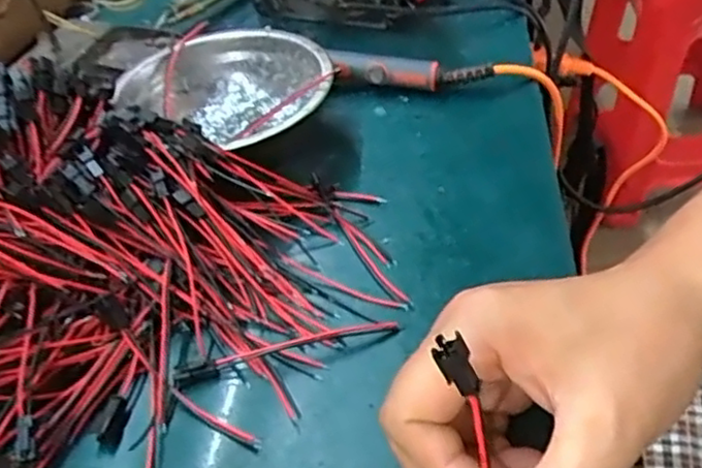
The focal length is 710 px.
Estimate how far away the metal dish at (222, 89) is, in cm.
43.4
